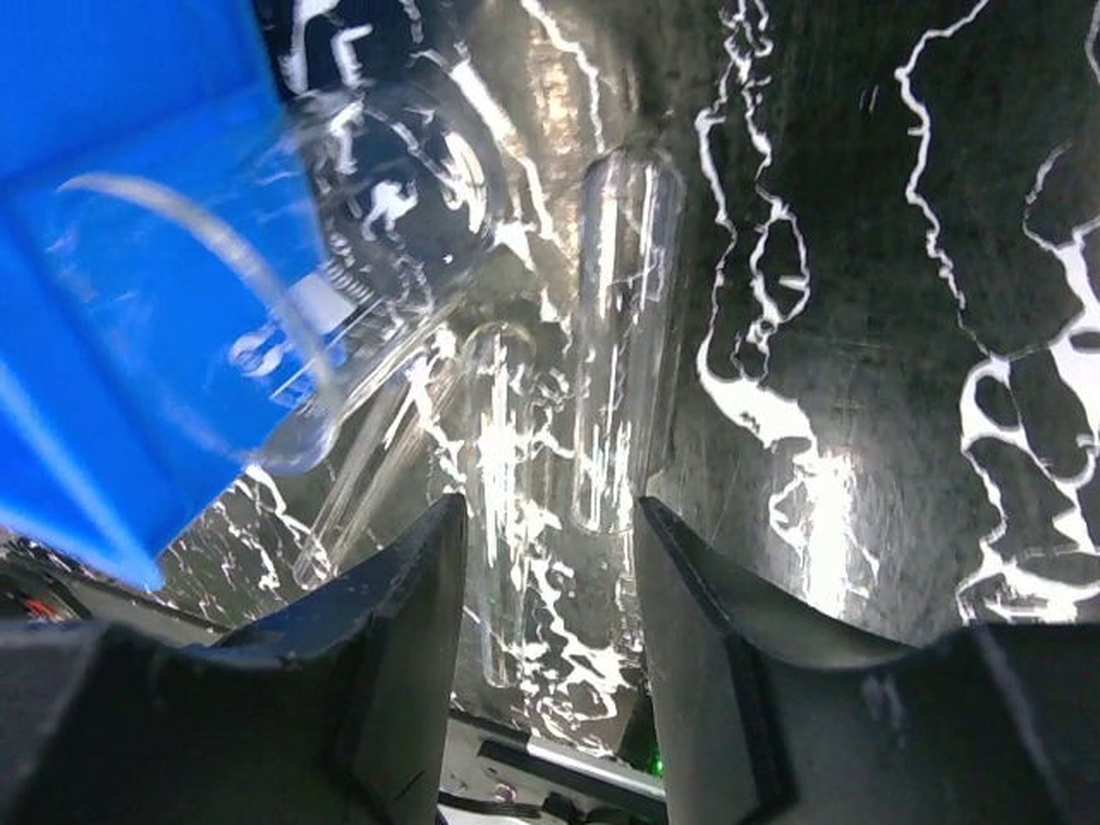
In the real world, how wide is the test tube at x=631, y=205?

2.2 centimetres.

